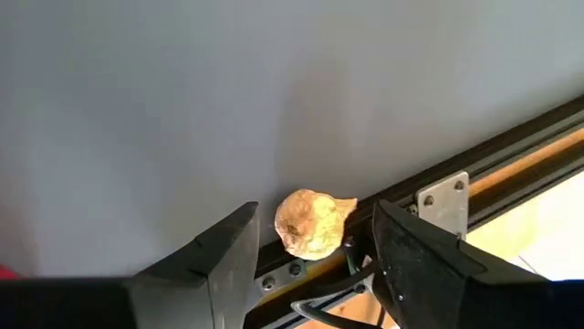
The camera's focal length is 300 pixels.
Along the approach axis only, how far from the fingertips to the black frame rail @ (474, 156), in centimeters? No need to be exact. 14 centimeters.
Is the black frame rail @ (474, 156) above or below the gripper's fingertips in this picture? Above.
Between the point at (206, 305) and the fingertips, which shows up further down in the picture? The point at (206, 305).
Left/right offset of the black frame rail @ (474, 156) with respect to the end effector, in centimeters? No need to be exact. 14 centimeters to the right.
